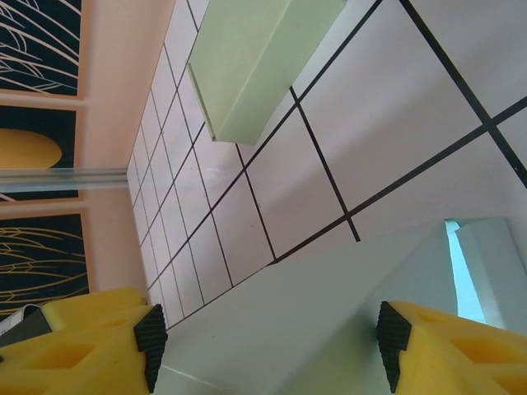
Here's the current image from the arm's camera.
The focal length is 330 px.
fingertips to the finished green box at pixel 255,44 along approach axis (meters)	0.189
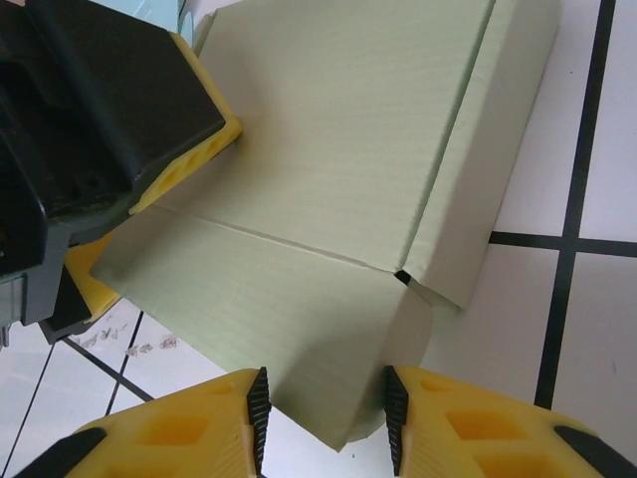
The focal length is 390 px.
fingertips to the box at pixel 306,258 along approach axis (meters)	0.027
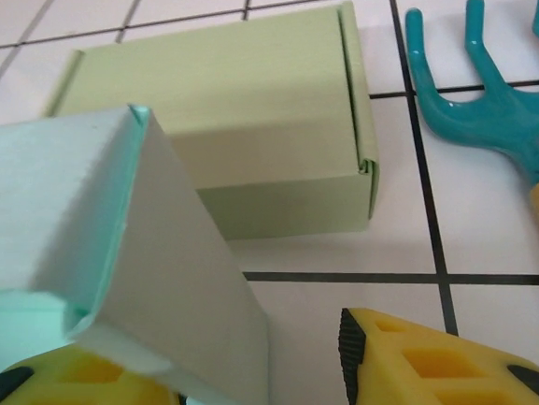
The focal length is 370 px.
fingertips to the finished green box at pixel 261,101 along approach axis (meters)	0.085
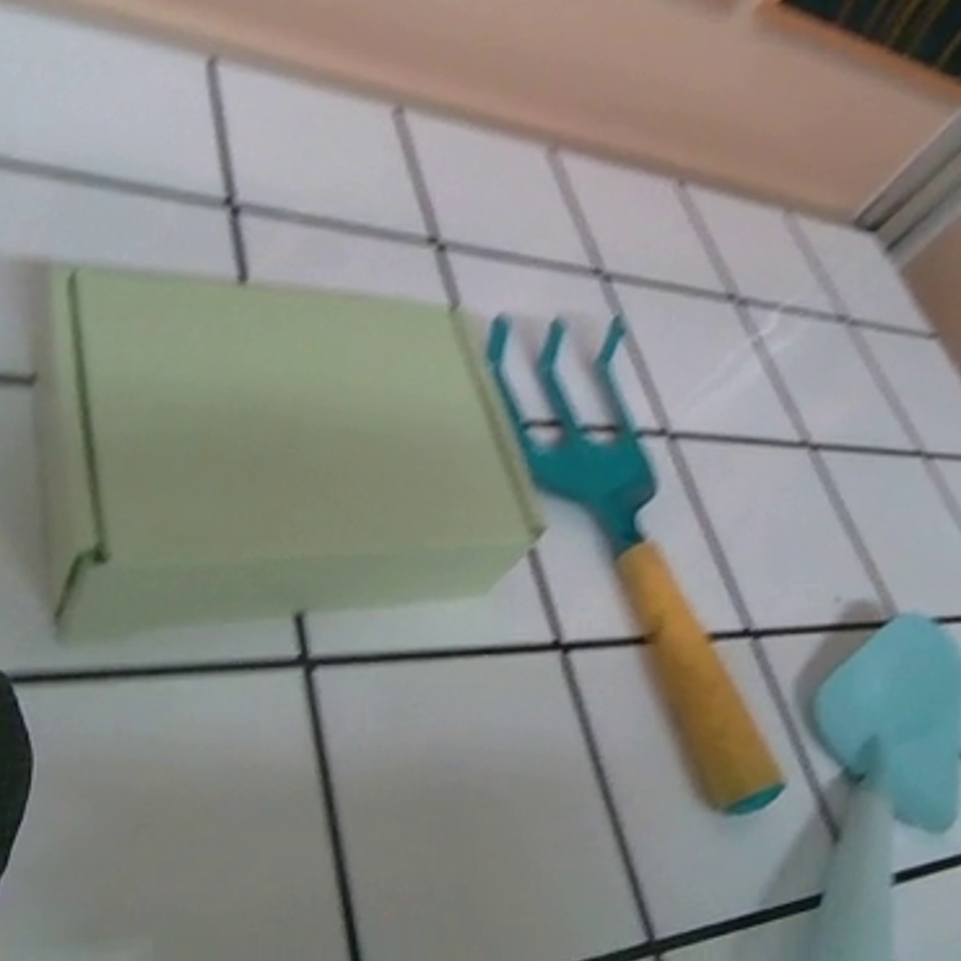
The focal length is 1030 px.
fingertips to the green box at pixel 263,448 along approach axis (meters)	0.198
